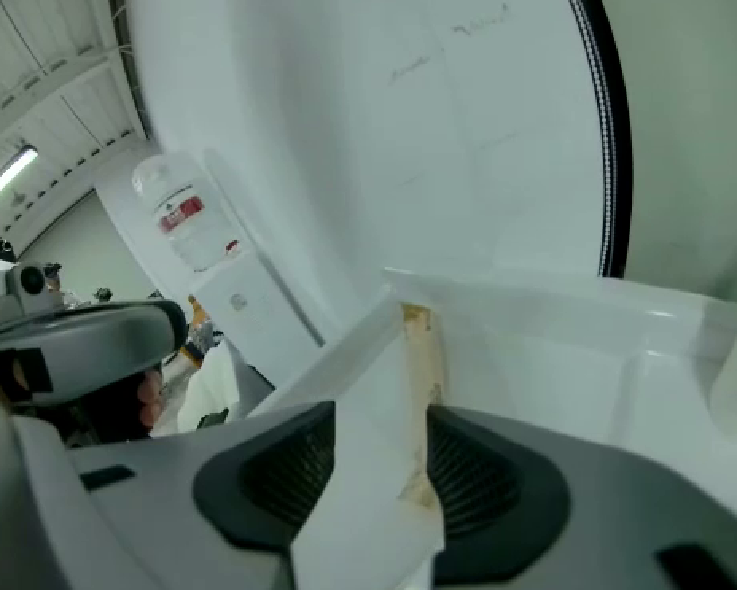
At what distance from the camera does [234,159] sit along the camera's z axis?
564mm

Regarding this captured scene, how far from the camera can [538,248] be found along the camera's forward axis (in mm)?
166

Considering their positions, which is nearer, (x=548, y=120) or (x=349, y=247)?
(x=548, y=120)

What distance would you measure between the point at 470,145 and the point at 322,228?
0.32 meters

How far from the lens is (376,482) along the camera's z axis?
161 mm

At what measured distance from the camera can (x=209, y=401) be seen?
1221mm

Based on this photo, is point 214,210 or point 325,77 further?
point 214,210

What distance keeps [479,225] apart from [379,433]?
206mm

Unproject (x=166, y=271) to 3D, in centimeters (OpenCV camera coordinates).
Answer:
(-292.8, -33.3, 296.5)

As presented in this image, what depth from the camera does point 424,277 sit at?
0.26 metres

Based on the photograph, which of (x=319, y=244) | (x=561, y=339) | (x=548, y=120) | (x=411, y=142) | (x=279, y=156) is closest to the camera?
(x=548, y=120)

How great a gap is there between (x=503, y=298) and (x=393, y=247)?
158mm

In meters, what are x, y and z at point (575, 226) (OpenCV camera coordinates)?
(0.145, -0.049, 0.132)

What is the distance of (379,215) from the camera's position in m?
0.29

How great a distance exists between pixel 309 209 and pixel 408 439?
396mm

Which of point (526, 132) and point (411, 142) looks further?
point (411, 142)

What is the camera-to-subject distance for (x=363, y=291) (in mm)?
471

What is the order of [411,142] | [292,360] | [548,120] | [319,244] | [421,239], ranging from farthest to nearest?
[292,360] → [319,244] → [421,239] → [411,142] → [548,120]

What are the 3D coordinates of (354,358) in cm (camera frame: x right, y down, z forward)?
(-1.7, 7.3, 27.2)

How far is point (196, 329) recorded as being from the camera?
133.9 centimetres

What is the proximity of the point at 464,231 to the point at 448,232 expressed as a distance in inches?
0.77

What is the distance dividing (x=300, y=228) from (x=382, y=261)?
0.833ft

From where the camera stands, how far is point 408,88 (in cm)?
15.9
